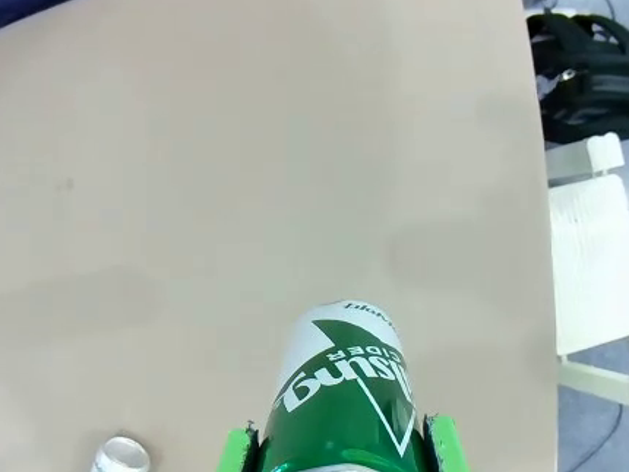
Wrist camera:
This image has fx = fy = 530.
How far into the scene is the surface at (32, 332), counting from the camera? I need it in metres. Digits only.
0.467

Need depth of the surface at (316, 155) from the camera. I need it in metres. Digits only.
0.429

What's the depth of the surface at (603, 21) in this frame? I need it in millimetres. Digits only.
930

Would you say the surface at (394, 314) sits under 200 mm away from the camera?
no

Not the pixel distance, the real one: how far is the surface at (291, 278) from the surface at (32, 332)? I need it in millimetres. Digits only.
271

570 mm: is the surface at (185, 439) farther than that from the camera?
no

